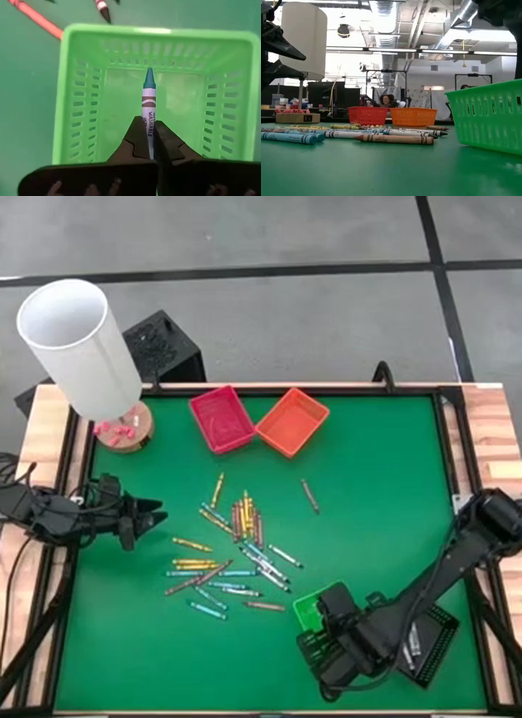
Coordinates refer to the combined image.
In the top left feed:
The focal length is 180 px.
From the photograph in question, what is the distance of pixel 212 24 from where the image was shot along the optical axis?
0.550 feet

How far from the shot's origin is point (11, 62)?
0.632ft

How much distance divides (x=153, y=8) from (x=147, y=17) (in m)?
0.010

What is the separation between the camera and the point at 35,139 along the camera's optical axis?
7.14 inches

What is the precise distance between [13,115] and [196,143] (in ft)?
0.612

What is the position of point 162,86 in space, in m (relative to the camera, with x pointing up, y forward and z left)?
(0.010, 0.163, -0.030)

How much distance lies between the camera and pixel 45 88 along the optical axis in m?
0.186

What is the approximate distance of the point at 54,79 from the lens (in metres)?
0.186

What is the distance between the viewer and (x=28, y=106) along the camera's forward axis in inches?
7.29

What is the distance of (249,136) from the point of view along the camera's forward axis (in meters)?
0.098

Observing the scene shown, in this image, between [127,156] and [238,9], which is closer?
[127,156]

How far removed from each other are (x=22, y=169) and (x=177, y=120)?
0.165 meters

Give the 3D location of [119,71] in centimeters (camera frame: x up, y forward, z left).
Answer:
(2.6, 16.8, 1.0)

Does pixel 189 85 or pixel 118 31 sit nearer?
pixel 118 31

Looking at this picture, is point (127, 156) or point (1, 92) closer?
point (127, 156)

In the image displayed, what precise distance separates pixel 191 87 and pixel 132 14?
0.095 metres

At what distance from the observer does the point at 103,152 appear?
0.548 ft

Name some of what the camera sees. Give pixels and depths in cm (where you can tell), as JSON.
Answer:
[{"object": "blue-tipped crayon", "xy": [148, 103], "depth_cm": 10.7}, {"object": "green tray", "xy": [77, 93]}]
